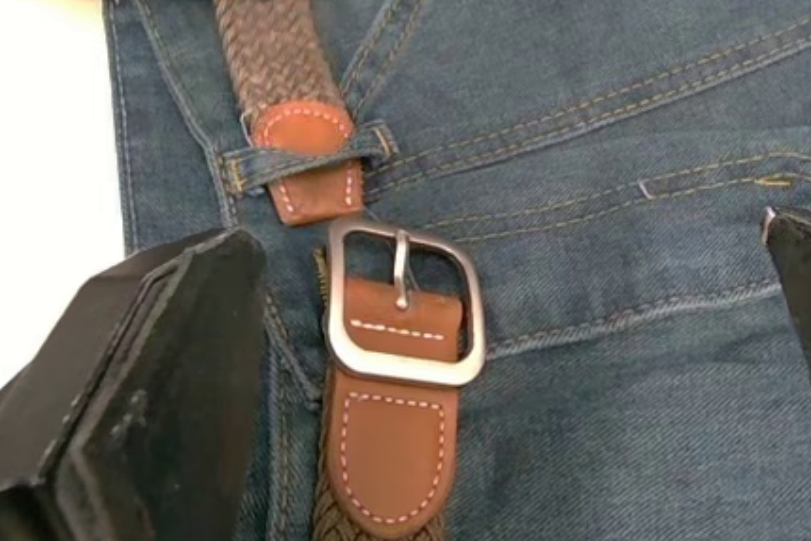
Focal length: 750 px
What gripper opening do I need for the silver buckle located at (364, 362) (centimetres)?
around 3.8 cm
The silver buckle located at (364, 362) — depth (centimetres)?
around 16.8 cm
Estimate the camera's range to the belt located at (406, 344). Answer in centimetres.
around 17.6 cm
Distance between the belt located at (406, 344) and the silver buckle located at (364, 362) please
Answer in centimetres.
around 1.3 cm
